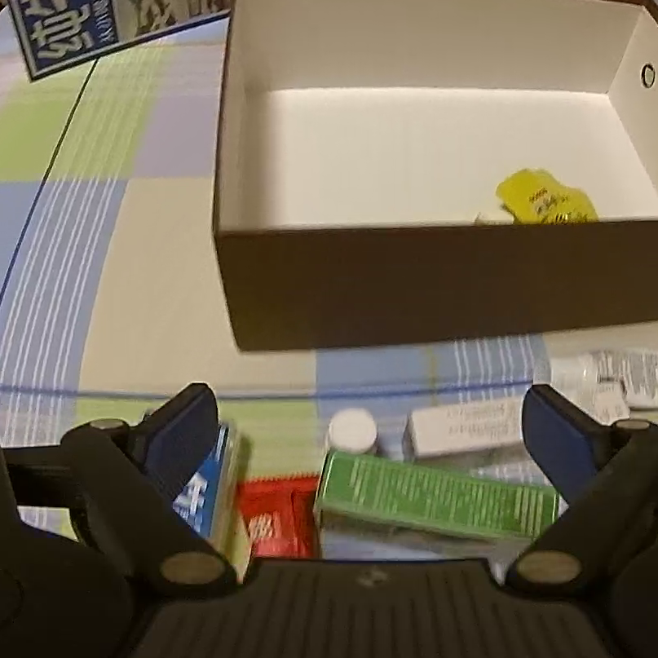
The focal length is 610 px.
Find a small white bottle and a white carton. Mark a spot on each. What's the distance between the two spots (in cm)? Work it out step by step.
Small white bottle: at (351, 432), depth ~ 29.4 cm
White carton: at (463, 430), depth ~ 30.8 cm
Difference in the image plane ~ 5.9 cm
Depth difference = 30.8 - 29.4 = 1.4 cm
Straight-line distance = sqrt(difference in the image plane**2 + depth difference**2) = sqrt(5.9**2 + 1.4**2) = 6.1 cm
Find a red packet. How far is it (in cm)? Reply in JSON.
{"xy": [276, 516], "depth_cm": 28.6}
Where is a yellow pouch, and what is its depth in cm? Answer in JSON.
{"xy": [540, 202], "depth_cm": 42.2}
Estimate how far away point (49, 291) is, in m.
0.37
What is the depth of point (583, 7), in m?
0.46
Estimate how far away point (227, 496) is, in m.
0.29
